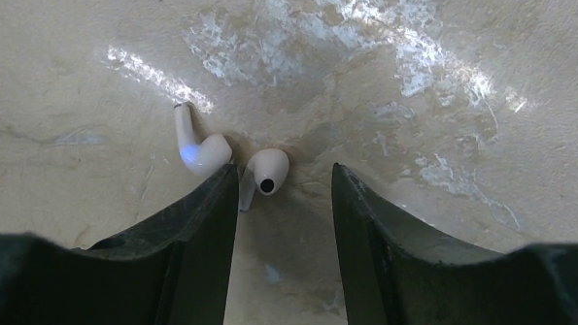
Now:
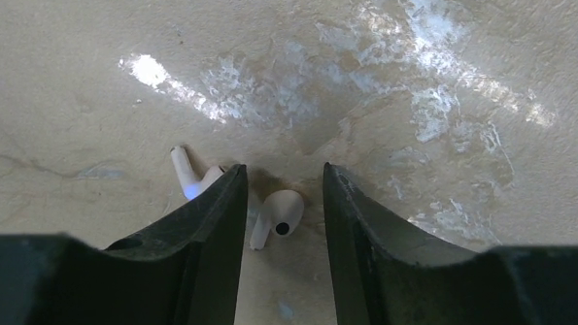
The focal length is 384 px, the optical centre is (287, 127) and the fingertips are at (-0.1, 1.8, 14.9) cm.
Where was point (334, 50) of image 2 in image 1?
[318, 5]
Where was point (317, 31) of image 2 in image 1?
out of view
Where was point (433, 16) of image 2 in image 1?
out of view
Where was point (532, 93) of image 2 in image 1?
[515, 45]
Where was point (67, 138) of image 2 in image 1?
[44, 102]
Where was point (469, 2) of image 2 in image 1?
out of view
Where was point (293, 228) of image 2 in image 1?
[278, 186]
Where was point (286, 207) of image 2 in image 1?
[271, 165]
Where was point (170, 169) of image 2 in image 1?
[152, 131]
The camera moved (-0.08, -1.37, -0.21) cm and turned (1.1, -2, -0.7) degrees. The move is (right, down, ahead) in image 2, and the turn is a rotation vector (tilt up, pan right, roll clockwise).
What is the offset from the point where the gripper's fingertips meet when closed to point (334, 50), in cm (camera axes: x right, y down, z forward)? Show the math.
In image 1: (318, 5)
Lens distortion: small
With the camera's turn undone = (318, 5) rotated by (-1.1, 2, 0.7) degrees = (333, 13)
Parallax in y = 13 - 50 = -37 px
Pixels from centre = 13 - 127 = -114 px
Depth = (focal length × move down - pixels from centre × move ahead) / parallax = (384 × (-1.37) - (-114) × (-0.21)) / (-37) = (-526.08 - 23.94) / (-37) = -550.02 / (-37) = 14.9 cm
Right of the camera = (x - centre x) × depth / focal length = (334 - 287) × 14.9 / 384 = 1.8 cm
Down from the camera = (y - centre y) × depth / focal length = (50 - 127) × 14.9 / 384 = -3.0 cm
From the fingertips = (right, down, depth) - fingertips = (1.8, -3.0, 14.9) - (-0.1, 1.8, 14.9) = (1.9, -4.8, 0.0) cm
Would closing now pinch that exact spot? no
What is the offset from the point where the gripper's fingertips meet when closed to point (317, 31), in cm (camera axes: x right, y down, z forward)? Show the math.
In image 1: out of view, so can't triangulate
Depth by eye ≈ 14.4 cm
Right of the camera = (x - centre x) × depth / focal length = (317 - 287) × 14.4 / 384 = 1.1 cm
Down from the camera = (y - centre y) × depth / focal length = (31 - 127) × 14.4 / 384 = -3.6 cm
From the fingertips = (right, down, depth) - fingertips = (1.1, -3.6, 14.4) - (-0.1, 1.8, 14.9) = (1.2, -5.4, -0.5) cm
Would closing now pinch that exact spot? no
